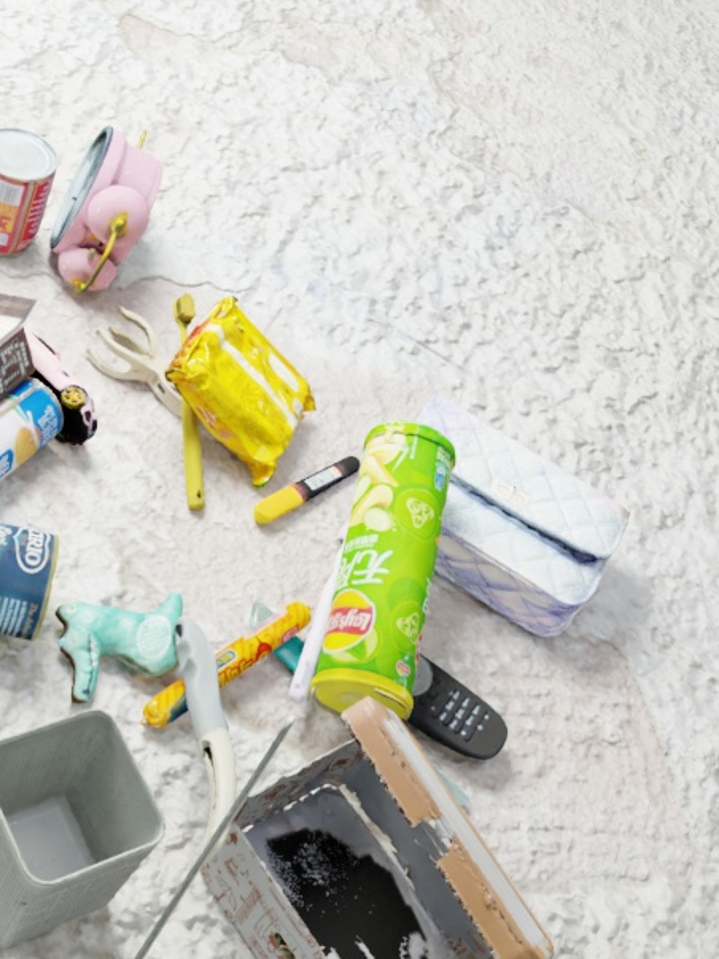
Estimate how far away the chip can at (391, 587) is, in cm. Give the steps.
Edges: (407, 421), (359, 701)
Real span across the line of sight ≈ 20.6 cm
Apparent span = √((407 − 359)² + (701 − 421)²) = 284 px
Focal length ≈ 1460 px
Depth = focal length × real span ÷ apparent span = 1460 × 20.6 ÷ 284 = 105.9 cm
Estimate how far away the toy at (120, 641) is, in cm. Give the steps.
Edges: (58, 646), (177, 646)
Real span across the line of sight ≈ 8.3 cm
Apparent span = 177 − 58 = 119 px
Depth = focal length × real span ÷ apparent span = 1460 × 8.3 ÷ 119 = 101.8 cm
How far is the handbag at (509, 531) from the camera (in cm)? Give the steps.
Edges: (419, 415), (621, 538)
Real span across the line of sight ≈ 19.0 cm
Apparent span = √((621 − 419)² + (538 − 415)²) = 237 px
Depth = focal length × real span ÷ apparent span = 1460 × 19.0 ÷ 237 = 117.0 cm
